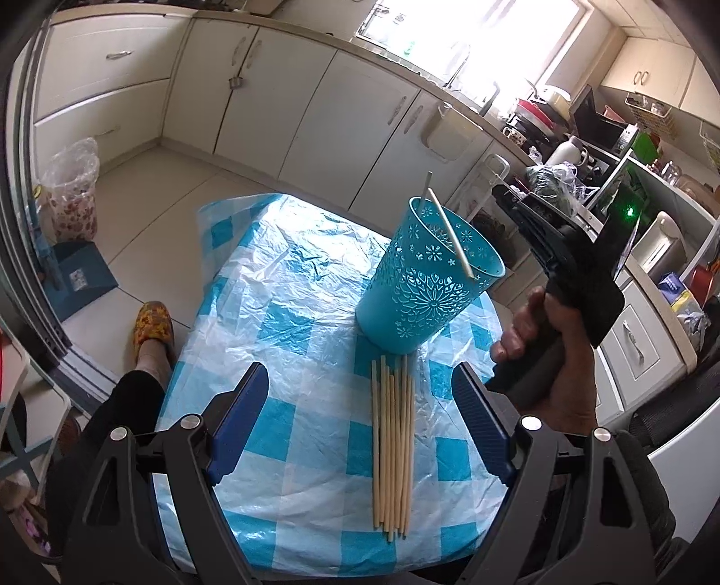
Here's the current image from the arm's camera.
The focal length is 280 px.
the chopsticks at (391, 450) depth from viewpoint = 10.0 inches
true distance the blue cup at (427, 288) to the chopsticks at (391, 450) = 6.8 inches
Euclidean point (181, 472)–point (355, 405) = 9.5 inches
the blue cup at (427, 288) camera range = 10.5 inches
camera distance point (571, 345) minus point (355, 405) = -5.4 inches
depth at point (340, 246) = 17.5 inches
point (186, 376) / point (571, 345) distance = 11.8 inches
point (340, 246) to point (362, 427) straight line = 11.1 inches
